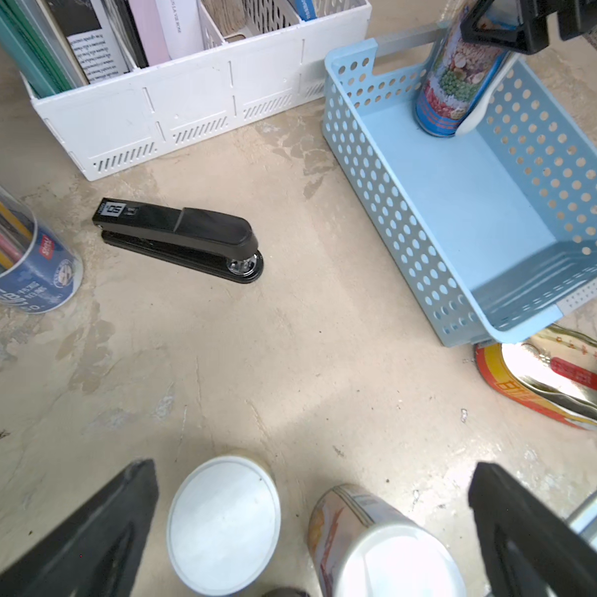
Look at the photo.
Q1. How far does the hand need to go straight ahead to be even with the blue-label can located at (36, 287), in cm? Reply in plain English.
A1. It's 16.7 cm.

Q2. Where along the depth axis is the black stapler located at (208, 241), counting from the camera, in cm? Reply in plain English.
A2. Somewhere near 27.3 cm.

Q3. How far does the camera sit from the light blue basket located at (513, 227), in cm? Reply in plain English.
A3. I'd say 38.5 cm.

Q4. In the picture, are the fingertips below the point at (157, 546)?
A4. No.

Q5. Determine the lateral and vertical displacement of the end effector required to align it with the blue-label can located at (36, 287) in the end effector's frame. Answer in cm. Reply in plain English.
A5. Move the gripper 21.6 cm left and 2.6 cm down.

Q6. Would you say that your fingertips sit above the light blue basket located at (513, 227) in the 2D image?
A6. No.

